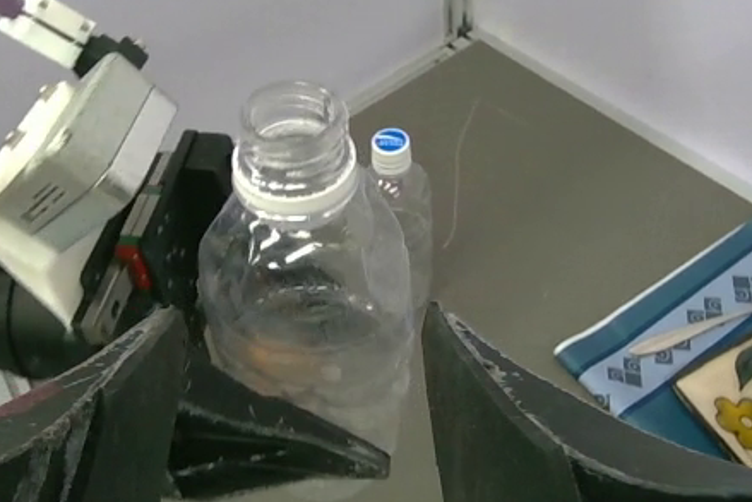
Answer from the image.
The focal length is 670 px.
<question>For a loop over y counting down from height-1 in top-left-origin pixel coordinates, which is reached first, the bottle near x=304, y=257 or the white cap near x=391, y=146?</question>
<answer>The bottle.</answer>
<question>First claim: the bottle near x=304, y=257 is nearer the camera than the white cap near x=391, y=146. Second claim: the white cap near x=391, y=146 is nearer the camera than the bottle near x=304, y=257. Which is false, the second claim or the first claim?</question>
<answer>The second claim.</answer>
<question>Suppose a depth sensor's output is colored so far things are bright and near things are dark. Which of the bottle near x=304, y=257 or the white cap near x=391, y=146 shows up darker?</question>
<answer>The bottle.</answer>
